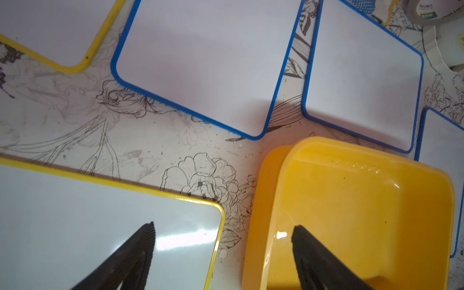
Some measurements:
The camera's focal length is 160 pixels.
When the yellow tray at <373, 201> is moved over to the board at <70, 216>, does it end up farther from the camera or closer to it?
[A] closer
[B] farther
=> [A] closer
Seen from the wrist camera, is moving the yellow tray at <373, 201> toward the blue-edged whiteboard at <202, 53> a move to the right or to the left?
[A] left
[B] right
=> [A] left
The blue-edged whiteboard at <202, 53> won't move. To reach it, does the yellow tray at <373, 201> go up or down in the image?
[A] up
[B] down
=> [A] up
